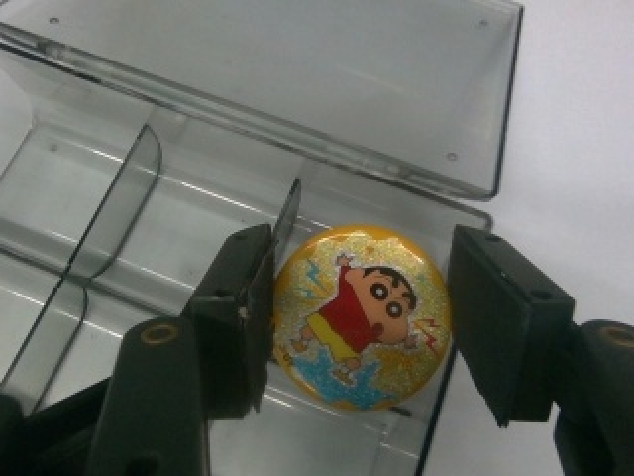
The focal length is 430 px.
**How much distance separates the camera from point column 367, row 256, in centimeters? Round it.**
The camera is 9 cm from point column 367, row 256.

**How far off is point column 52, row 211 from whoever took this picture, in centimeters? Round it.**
About 17 cm from the camera.

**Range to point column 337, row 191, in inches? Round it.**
That's 6 in.

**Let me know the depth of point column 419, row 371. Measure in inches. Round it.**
Depth: 3 in.

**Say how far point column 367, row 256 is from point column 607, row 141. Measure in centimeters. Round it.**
Somewhere around 16 cm.

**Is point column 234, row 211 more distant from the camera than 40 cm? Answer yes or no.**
No

